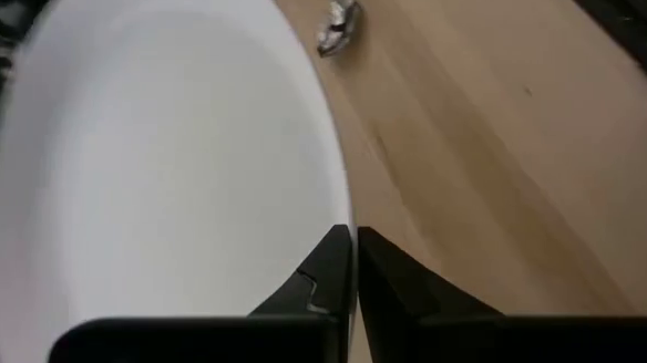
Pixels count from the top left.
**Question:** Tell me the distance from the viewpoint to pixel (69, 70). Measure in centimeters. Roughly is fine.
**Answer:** 19

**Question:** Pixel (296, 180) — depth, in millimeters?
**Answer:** 133

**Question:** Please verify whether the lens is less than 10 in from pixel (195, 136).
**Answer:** Yes

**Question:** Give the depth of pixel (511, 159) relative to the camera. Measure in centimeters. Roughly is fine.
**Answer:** 21

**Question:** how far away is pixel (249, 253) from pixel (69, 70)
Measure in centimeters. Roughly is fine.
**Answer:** 15

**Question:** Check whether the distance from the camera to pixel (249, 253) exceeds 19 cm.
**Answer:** No

